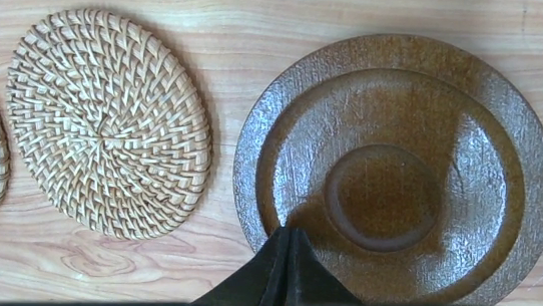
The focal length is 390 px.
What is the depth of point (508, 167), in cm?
12.1
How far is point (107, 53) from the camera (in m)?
0.148
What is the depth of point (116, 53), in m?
0.147
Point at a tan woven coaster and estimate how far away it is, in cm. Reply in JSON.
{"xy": [107, 118], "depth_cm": 15.9}
